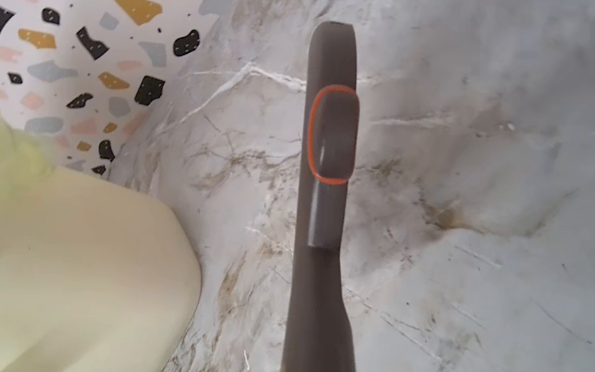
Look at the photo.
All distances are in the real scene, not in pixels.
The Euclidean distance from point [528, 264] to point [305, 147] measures 15.3 cm.
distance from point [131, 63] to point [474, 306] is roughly 56.2 cm
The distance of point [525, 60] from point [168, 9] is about 46.1 cm.
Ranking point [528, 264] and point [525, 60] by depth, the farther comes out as point [525, 60].
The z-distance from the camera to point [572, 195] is 21.8 cm.
